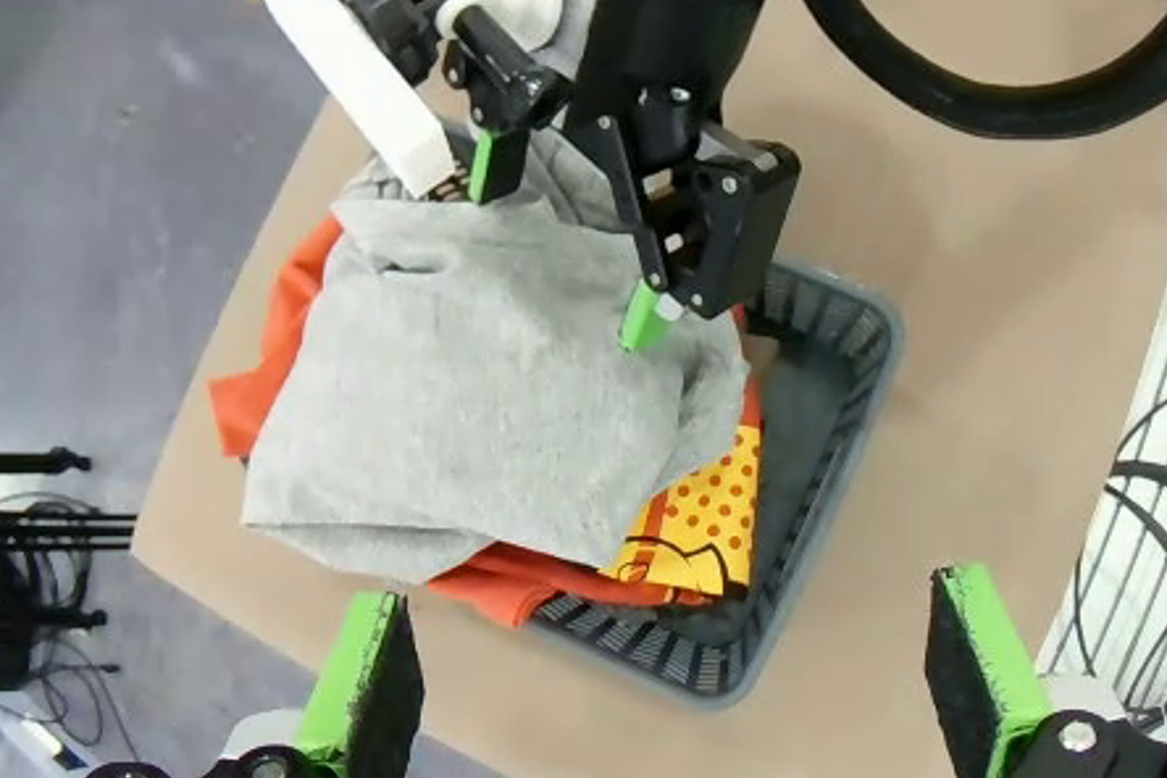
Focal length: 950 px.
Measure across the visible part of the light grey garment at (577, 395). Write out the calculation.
True size ~ 19.7 cm
Edges: (314, 308), (728, 446)
Size in pixels = sqrt((728 - 314)**2 + (446 - 308)**2) = 436 px
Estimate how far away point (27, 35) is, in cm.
179.3
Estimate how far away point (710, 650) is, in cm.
53.0
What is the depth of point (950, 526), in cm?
55.2
